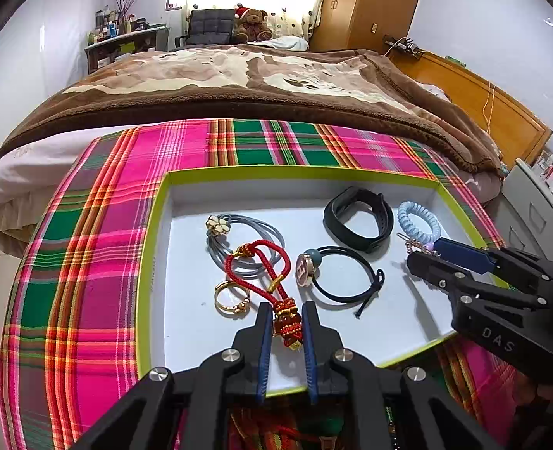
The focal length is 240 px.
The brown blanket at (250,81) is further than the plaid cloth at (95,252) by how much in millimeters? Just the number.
492
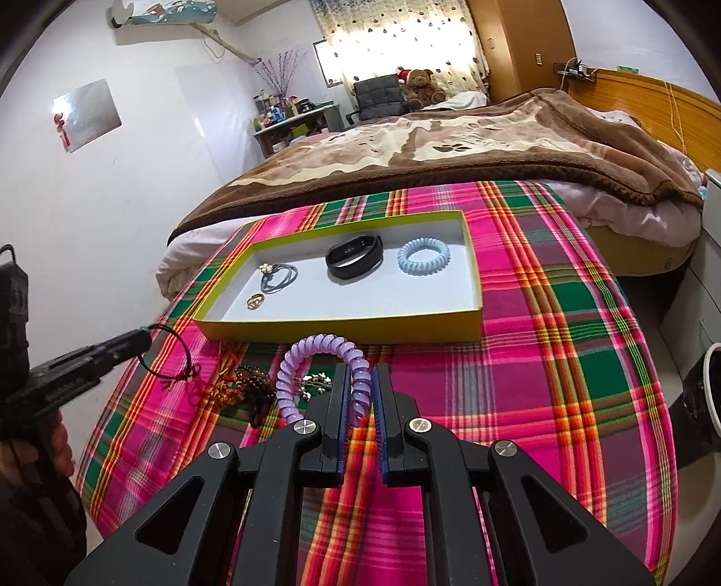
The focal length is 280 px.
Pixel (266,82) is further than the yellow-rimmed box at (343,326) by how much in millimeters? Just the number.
1798
